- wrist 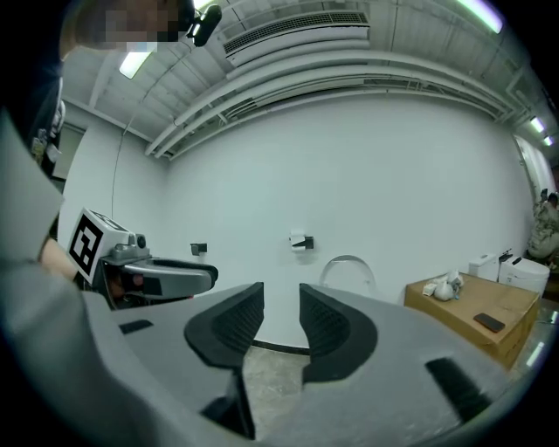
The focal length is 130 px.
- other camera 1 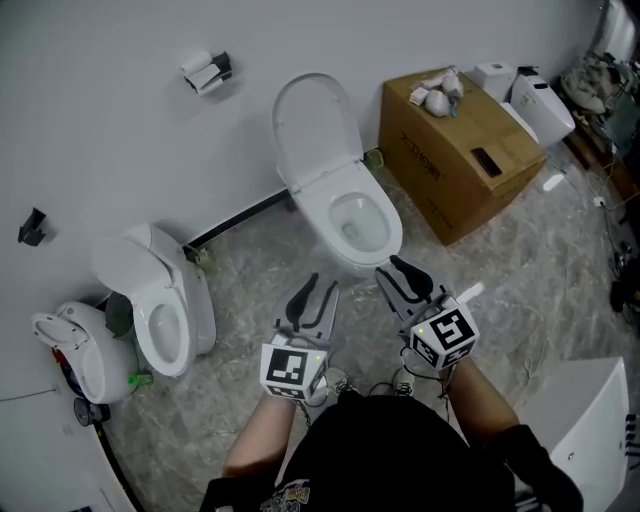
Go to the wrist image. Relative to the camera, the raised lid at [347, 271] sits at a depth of 728 mm.
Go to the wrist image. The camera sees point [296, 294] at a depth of 976 mm.
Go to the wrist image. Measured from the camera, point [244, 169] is 1299 mm away.
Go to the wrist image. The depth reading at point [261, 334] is 1012 mm.
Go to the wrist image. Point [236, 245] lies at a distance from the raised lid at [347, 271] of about 967 mm.
